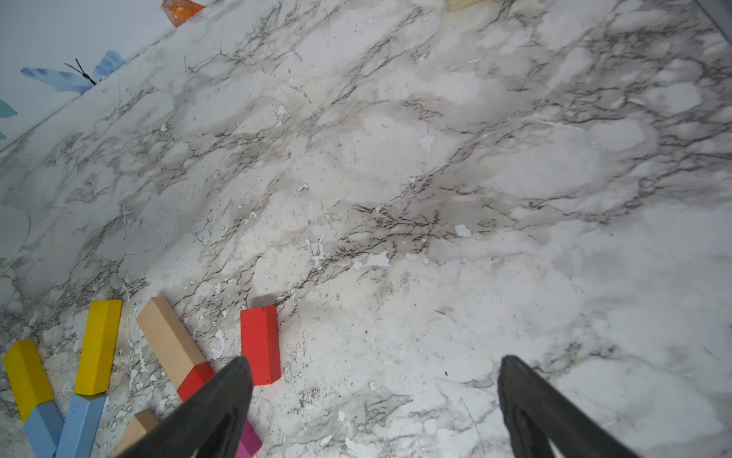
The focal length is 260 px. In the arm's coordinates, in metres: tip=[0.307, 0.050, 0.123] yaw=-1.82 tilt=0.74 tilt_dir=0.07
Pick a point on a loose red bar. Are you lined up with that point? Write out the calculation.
Loose red bar: pixel (259, 344)
Where the gripper would land, going straight down: (409, 330)
Gap right in the image ~ -0.129 m
Gap up in the image ~ -0.014 m
Image right, in the arm's axes = (cos(yaw), sin(yaw)) = (cos(-1.82), sin(-1.82)) = (-0.247, -0.969)
Image up, in the arm's axes = (-sin(yaw), cos(yaw)) = (0.969, -0.247)
Move = gap right * image right + gap up * image up = -0.129 * (-0.247, -0.969) + (-0.014) * (0.969, -0.247) = (0.018, 0.128) m
Target = tip + move = (0.307, 0.050) + (0.018, 0.128) = (0.325, 0.178) m
Distance to move = sqrt(0.018**2 + 0.128**2) = 0.129 m
Lined up (within 0.02 m)? 0.129 >= 0.02, so no
